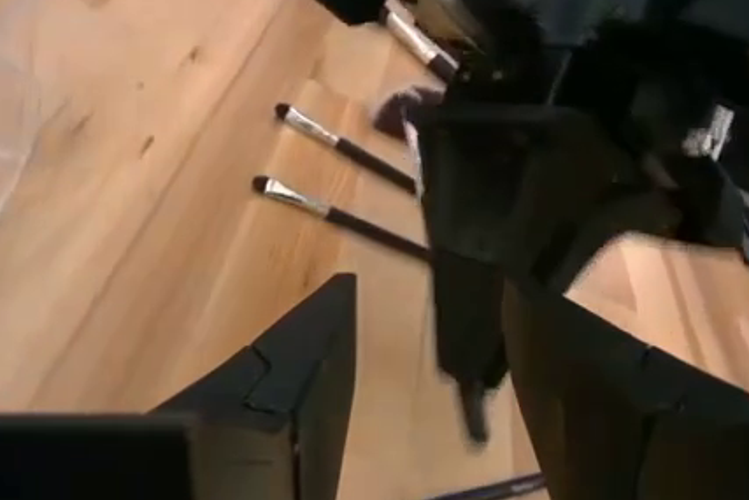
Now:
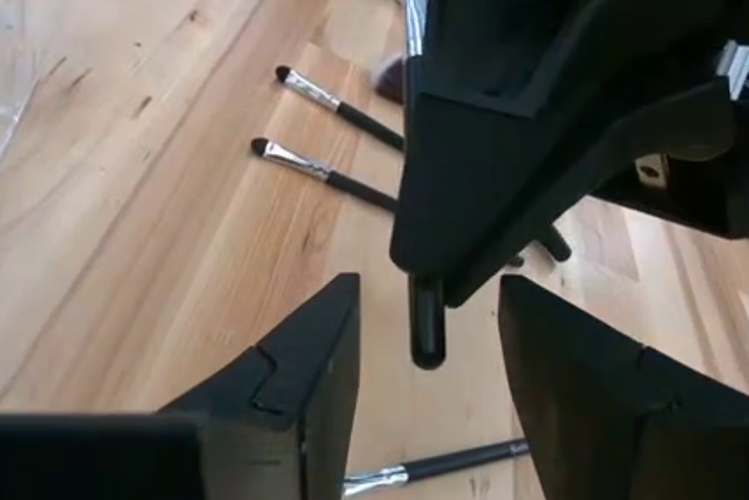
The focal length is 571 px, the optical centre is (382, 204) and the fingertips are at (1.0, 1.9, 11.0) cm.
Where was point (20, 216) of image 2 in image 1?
[26, 261]
